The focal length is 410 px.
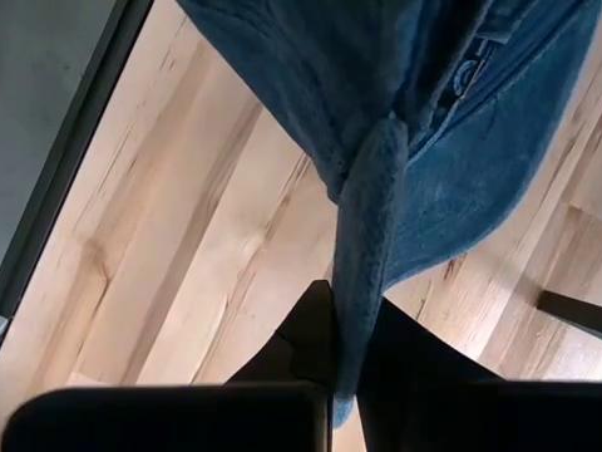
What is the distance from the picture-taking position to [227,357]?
0.952 feet

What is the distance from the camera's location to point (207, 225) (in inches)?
11.16

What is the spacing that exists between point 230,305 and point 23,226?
15.0cm

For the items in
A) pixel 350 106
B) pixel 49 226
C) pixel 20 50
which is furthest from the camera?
pixel 20 50

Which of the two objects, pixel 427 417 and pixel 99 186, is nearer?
pixel 427 417

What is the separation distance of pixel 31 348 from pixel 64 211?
0.098m

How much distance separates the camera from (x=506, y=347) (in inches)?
11.80

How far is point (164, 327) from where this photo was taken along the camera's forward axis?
0.939 ft

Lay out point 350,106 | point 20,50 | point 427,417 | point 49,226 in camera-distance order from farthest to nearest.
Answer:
point 20,50
point 49,226
point 350,106
point 427,417

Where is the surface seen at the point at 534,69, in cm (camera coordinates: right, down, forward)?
(9.7, -6.5, 16.7)

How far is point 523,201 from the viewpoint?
29.2 centimetres

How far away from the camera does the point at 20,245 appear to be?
10.89 inches

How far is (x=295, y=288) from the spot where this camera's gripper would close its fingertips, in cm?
18.3

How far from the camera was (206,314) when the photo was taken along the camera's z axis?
287mm

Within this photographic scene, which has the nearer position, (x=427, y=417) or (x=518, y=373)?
(x=427, y=417)

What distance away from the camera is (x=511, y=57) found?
0.526 feet

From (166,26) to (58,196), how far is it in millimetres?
135

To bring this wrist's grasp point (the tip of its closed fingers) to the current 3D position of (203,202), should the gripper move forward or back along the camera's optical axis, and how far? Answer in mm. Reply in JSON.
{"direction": "forward", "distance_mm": 173}

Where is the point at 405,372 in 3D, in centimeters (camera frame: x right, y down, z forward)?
(1.6, 2.2, 6.1)

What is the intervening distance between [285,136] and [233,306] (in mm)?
125

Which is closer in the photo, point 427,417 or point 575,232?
point 427,417

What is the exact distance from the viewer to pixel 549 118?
179 millimetres

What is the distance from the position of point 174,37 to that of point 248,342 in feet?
0.708

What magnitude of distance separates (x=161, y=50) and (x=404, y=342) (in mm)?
270

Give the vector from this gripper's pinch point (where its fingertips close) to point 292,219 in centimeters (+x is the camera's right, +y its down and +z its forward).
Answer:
(-1.7, -2.3, 17.7)

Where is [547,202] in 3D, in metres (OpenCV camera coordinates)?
(0.180, -0.017, 0.293)

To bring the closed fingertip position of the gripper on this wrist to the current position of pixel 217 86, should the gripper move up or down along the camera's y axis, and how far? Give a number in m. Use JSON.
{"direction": "up", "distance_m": 0.114}
